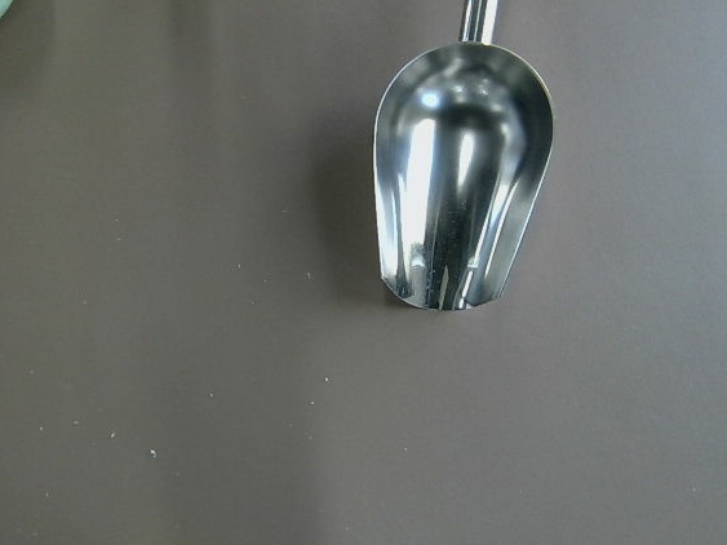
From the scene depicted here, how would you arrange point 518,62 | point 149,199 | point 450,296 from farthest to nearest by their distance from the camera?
point 149,199, point 450,296, point 518,62

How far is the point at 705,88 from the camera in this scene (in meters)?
0.359

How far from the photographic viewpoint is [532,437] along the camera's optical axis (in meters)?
0.346

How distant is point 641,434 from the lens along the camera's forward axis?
0.344 metres

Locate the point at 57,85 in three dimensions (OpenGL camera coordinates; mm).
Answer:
(-195, 119, -375)

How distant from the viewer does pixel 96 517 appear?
351 millimetres

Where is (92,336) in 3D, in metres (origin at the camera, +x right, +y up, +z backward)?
(-0.166, -0.039, -0.360)

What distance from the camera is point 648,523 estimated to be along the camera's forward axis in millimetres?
339

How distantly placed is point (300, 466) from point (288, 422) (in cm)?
2.6

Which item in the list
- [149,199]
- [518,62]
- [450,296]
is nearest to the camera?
[518,62]

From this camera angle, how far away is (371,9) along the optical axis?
0.371 meters

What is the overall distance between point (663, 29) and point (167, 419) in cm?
37.9

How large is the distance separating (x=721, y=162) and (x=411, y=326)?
0.674 ft

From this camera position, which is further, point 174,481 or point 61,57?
point 61,57

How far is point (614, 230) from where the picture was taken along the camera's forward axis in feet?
1.161

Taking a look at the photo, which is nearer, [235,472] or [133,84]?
[235,472]

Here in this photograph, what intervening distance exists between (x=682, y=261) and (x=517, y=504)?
6.67 inches

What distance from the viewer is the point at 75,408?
0.357 m

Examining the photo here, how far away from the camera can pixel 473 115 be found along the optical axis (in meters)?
0.336

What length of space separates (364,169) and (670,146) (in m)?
0.181

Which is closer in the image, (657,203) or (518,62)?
(518,62)

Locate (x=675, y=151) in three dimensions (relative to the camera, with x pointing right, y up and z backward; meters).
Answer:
(0.184, 0.071, -0.356)

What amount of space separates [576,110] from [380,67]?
12.1cm
